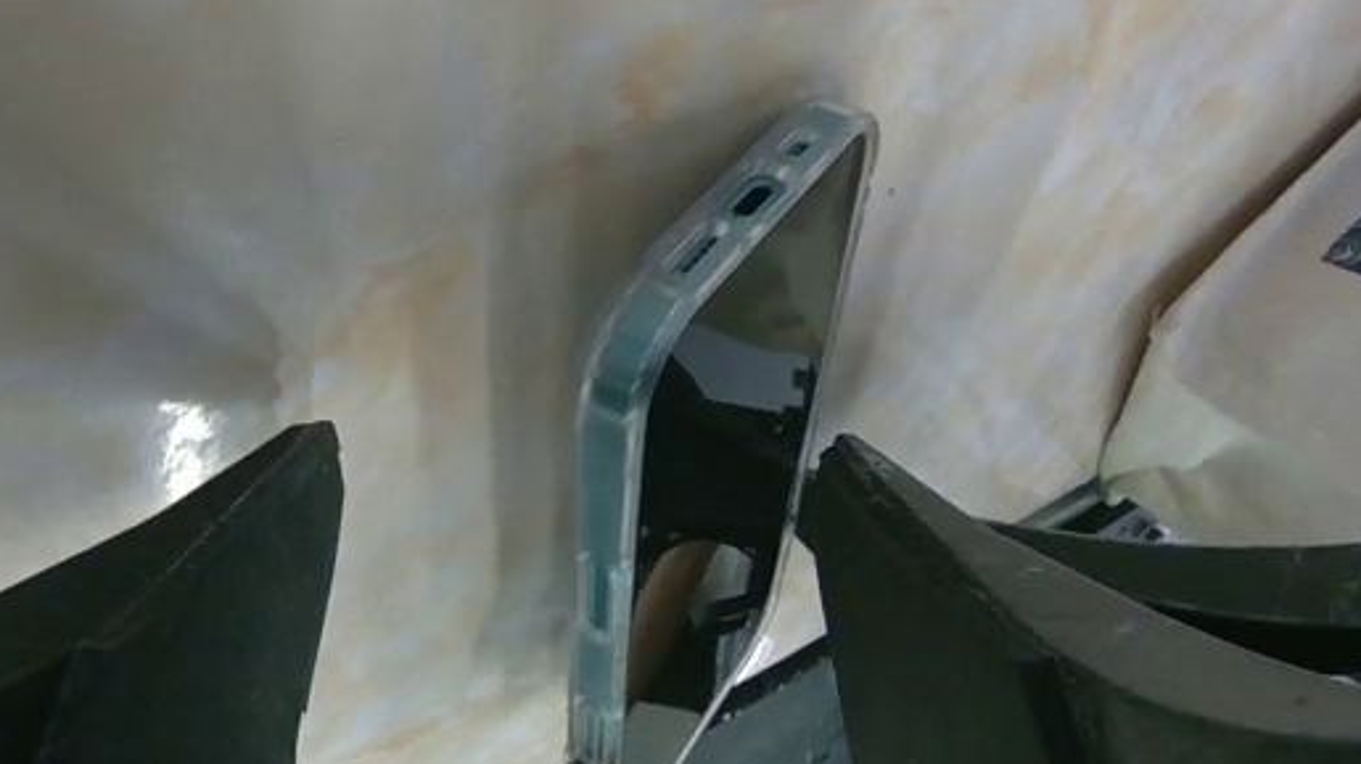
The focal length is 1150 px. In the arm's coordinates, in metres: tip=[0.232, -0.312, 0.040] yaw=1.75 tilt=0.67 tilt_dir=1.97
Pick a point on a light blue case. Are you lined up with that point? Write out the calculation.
Light blue case: at (698, 249)
Going straight down, the gripper lands at: (446, 343)
Error right in the image ~ 0.029 m
Error up in the image ~ 0.016 m
Image right, in the arm's axes = (cos(yaw), sin(yaw)) = (cos(1.75), sin(1.75)) = (-0.178, 0.984)
Image up, in the arm's axes = (-sin(yaw), cos(yaw)) = (-0.984, -0.178)
Move = error right * image right + error up * image up = 0.029 * (-0.178, 0.984) + 0.016 * (-0.984, -0.178) = (-0.021, 0.026) m
New position = tip + move = (0.232, -0.312) + (-0.021, 0.026) = (0.211, -0.286) m
Distance to move = sqrt((-0.021)**2 + 0.026**2) = 0.033 m
Lined up (within 0.02 m)? 0.033 >= 0.02, so no
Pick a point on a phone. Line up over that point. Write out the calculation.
Phone: at (698, 392)
Going straight down, the gripper lands at: (446, 343)
Error right in the image ~ 0.030 m
Error up in the image ~ -0.012 m
Image right, in the arm's axes = (cos(yaw), sin(yaw)) = (cos(1.75), sin(1.75)) = (-0.178, 0.984)
Image up, in the arm's axes = (-sin(yaw), cos(yaw)) = (-0.984, -0.178)
Move = error right * image right + error up * image up = 0.030 * (-0.178, 0.984) + (-0.012) * (-0.984, -0.178) = (0.006, 0.032) m
New position = tip + move = (0.232, -0.312) + (0.006, 0.032) = (0.238, -0.280) m
Distance to move = sqrt(0.006**2 + 0.032**2) = 0.033 m
Lined up before the move (within 0.02 m)? 0.033 >= 0.02, so no
